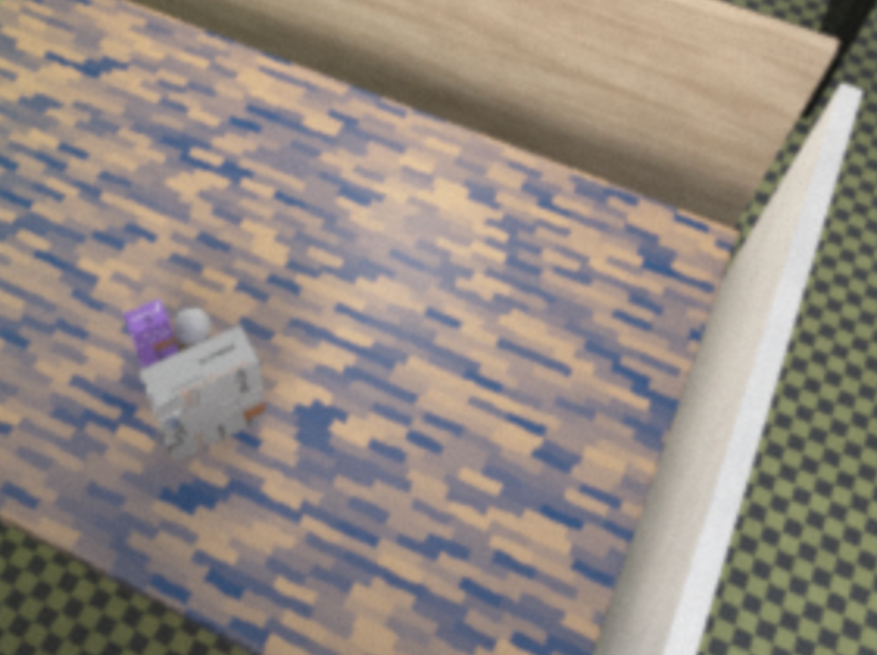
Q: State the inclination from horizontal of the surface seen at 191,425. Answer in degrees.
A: 90
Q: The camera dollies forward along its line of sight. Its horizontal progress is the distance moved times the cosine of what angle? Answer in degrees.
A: 62
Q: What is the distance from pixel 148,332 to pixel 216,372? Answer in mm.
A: 108
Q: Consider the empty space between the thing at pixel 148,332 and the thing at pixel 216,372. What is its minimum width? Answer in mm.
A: 56
